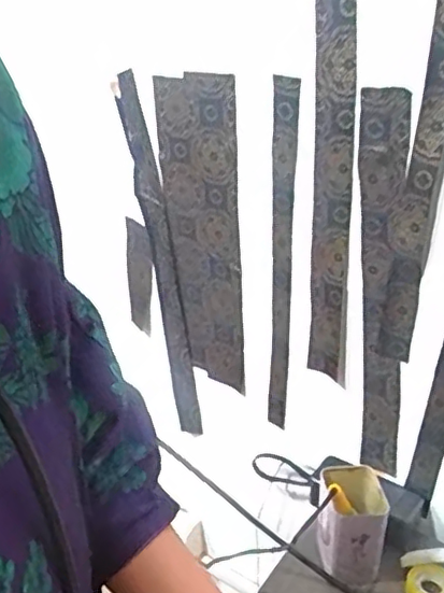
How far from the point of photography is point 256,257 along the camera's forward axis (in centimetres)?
77.1

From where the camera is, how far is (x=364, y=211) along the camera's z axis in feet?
2.153

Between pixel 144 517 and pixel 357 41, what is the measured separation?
46.2cm

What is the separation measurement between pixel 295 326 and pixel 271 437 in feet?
0.616

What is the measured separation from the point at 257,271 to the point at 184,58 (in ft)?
0.828

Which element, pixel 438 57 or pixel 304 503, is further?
pixel 304 503

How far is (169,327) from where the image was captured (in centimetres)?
90.7

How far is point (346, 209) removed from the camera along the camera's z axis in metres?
0.669

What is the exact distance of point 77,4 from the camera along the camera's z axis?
0.791 metres

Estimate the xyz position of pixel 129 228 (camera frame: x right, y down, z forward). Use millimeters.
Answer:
(-126, -91, 874)

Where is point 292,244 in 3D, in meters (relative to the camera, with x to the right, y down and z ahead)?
(0.080, -0.058, 0.726)

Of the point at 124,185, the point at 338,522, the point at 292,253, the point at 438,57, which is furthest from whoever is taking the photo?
the point at 124,185

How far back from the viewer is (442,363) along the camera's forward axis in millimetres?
673

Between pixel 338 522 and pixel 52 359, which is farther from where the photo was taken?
pixel 338 522

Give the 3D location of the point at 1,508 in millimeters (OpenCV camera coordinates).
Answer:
(-74, 71, 209)

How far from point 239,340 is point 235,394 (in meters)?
0.088

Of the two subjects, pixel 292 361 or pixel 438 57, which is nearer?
pixel 438 57

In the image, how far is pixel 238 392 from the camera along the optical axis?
2.889 ft

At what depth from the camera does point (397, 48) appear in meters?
0.576

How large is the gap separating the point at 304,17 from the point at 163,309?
0.424 m

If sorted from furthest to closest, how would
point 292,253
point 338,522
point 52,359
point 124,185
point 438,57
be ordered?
point 124,185
point 292,253
point 338,522
point 438,57
point 52,359

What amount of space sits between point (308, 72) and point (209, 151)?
15.5 cm

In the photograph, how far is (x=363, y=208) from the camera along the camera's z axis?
2.148 feet
